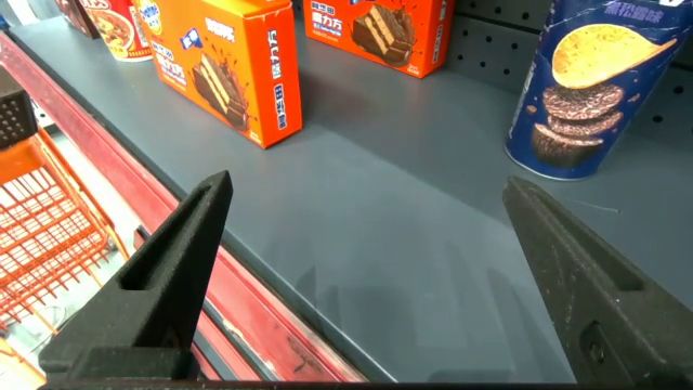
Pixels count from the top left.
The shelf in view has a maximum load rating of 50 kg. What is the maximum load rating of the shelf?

50 kg

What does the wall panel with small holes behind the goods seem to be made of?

Painted metal

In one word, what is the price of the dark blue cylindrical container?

Unknown

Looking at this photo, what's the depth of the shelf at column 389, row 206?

25.7 centimetres.

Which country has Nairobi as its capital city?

Nairobi is the capital city of Kenya.

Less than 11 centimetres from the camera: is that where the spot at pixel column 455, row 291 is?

Nope.

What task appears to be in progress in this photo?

A gripper appears to be picking up or placing packaged goods on a store shelf.

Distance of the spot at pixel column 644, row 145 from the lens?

30.4 centimetres.

